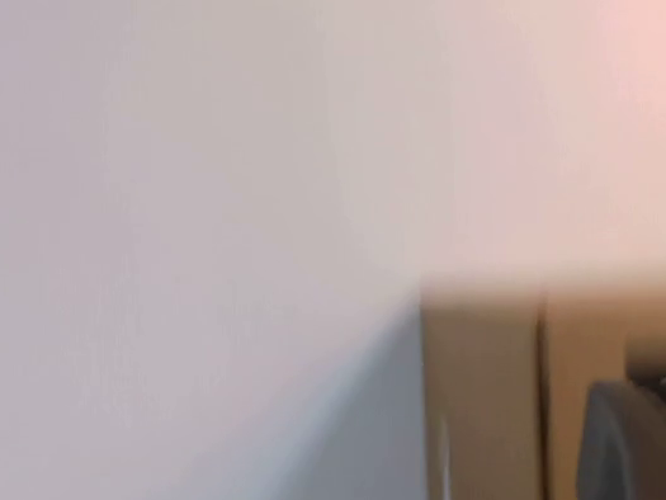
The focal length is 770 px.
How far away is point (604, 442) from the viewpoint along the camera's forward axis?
0.338 ft

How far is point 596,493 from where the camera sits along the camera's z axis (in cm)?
10.6

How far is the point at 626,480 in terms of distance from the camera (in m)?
0.090

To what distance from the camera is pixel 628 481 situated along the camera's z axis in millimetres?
88
